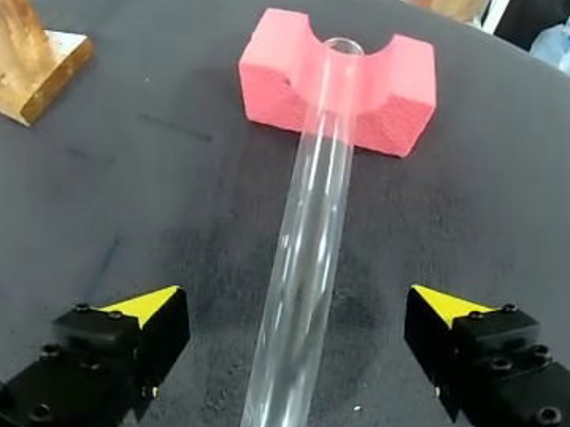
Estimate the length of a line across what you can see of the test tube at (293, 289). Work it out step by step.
True size: about 2.3 cm
Opposite edges: (269, 285), (331, 297)
Size in pixels = sqrt((331 - 269)^2 + (297 - 285)^2) = 63 px
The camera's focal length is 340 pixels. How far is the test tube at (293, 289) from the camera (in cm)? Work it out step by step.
Depth = focal length * true size / size in pixels = 340 * 2.3 / 63 = 12.4 cm
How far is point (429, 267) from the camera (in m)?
0.133
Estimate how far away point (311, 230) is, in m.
0.125
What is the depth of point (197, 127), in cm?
15.8
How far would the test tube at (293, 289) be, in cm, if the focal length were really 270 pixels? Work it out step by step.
Depth = focal length * true size / size in pixels = 270 * 2.3 / 63 = 9.9 cm
